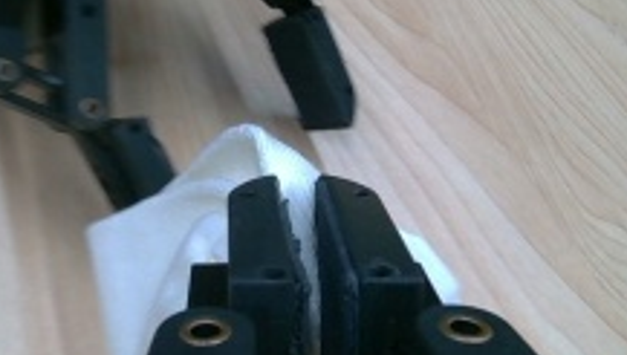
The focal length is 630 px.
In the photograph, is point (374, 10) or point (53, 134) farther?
point (374, 10)

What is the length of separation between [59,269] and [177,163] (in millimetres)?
52

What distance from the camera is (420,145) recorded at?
23.3 cm

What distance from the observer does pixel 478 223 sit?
21.9cm

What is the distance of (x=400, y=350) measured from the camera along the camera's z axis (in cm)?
7.5

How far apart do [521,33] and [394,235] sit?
23.2cm

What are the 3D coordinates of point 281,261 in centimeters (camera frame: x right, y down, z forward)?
(-0.4, 1.0, 7.8)

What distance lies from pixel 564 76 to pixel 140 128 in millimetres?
195

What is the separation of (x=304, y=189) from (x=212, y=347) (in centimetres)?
4.6

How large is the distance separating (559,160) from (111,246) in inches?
6.83

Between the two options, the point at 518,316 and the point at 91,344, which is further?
the point at 518,316

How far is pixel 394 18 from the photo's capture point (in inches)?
10.75

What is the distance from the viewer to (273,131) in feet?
0.721

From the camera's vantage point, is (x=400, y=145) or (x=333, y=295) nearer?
(x=333, y=295)

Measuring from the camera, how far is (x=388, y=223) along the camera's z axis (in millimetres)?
88

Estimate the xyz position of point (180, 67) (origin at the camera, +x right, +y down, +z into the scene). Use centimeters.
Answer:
(-4.9, -4.0, 22.5)

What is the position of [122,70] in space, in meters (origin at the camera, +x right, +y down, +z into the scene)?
(-0.068, -0.038, 0.217)

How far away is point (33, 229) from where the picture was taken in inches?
6.85

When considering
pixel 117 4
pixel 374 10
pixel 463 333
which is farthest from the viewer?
pixel 374 10

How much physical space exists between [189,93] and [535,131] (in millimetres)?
135

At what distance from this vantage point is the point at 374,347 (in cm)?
7.6

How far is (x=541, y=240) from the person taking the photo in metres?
0.222

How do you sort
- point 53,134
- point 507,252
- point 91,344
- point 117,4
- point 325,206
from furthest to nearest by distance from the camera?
point 117,4 → point 507,252 → point 53,134 → point 91,344 → point 325,206
